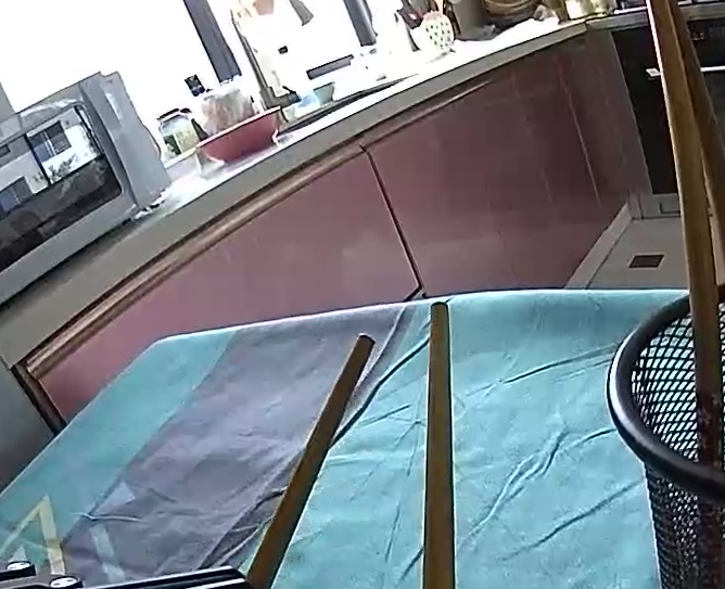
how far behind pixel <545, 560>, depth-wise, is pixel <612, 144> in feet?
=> 6.9 feet
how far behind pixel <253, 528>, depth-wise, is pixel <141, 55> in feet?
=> 4.5 feet
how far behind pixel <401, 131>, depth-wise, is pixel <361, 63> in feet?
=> 2.9 feet
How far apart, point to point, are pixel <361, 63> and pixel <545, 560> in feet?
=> 7.2 feet
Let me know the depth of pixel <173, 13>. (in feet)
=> 5.8 feet
